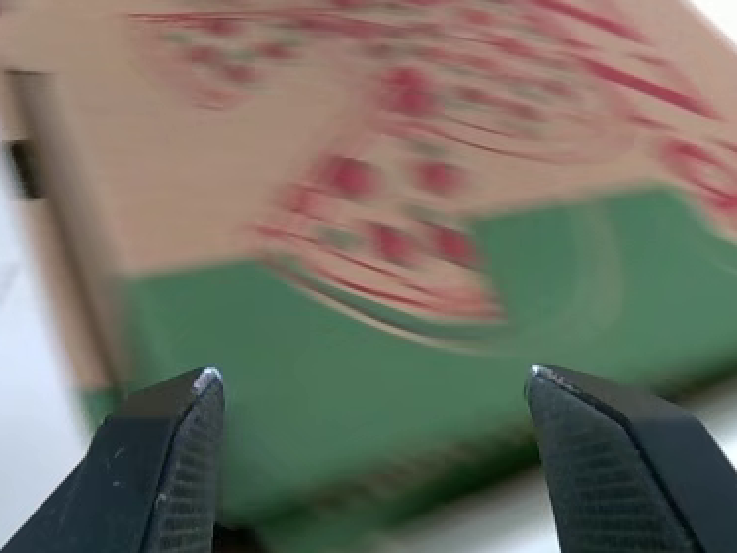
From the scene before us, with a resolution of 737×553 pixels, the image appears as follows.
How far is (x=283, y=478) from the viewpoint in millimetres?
112

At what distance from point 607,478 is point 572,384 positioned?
0.58 inches

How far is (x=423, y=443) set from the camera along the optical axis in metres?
0.125

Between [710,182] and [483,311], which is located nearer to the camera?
[483,311]

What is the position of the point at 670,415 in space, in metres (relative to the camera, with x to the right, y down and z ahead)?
(0.029, 0.013, 0.076)

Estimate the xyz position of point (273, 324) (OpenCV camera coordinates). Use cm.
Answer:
(-1.6, 0.8, 13.0)

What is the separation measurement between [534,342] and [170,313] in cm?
6.7

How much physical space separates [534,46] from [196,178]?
11.3 centimetres

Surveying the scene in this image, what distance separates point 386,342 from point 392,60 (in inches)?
3.40

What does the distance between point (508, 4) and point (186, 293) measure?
144mm

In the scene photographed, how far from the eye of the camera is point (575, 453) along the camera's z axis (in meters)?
0.087

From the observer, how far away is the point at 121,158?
0.484 feet

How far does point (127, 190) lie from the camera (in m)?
0.142

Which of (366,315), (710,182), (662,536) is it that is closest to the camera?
(662,536)

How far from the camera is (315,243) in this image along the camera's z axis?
145mm

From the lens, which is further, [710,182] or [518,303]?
[710,182]

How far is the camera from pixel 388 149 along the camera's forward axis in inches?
6.69

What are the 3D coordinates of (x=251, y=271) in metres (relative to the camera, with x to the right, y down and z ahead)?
(-0.021, -0.001, 0.136)

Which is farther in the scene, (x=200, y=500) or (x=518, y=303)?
(x=518, y=303)

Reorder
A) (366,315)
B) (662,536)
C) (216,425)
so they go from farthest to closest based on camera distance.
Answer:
(366,315)
(216,425)
(662,536)

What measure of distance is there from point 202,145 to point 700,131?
13.7 centimetres

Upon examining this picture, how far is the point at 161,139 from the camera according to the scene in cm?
15.3

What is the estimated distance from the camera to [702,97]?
8.95 inches
